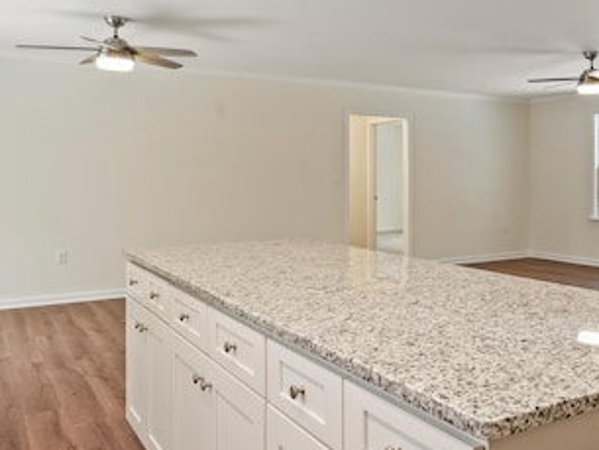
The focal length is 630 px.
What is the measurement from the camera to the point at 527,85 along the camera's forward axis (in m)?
7.15

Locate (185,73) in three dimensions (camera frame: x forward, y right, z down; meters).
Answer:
(6.65, -1.14, -1.57)

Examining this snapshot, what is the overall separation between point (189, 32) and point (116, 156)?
1.95 m

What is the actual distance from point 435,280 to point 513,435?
3.88ft

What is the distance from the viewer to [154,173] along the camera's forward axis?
21.8ft

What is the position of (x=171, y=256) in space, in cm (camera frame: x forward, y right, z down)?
(289, -54, 13)

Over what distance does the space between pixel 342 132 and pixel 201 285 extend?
5588 millimetres

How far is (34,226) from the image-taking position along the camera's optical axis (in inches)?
246

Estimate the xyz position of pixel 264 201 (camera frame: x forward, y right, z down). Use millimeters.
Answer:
(7193, -362, -281)

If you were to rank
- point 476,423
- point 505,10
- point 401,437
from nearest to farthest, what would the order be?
point 476,423, point 401,437, point 505,10

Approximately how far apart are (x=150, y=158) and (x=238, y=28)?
2244mm

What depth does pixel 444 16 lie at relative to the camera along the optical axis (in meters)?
4.22

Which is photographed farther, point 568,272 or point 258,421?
point 568,272

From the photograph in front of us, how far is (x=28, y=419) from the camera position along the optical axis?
11.4 feet

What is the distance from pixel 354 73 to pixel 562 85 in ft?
8.19

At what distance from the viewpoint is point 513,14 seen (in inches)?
161

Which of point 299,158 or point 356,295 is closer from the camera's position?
point 356,295

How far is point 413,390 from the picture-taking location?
1.07 m

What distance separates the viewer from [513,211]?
28.3 feet

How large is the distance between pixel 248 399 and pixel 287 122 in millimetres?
5703

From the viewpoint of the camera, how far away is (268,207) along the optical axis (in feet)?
23.7

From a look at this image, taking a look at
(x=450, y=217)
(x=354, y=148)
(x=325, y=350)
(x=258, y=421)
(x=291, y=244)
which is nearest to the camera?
(x=325, y=350)

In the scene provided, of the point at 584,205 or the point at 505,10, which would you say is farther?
the point at 584,205
